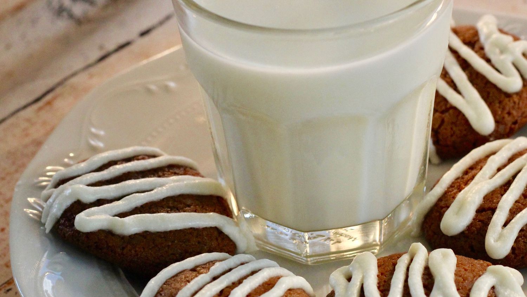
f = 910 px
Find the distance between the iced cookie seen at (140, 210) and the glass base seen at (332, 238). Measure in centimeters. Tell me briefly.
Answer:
Roughly 5.9cm.
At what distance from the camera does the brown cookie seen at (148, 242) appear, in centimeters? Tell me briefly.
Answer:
It's about 25.8cm away.
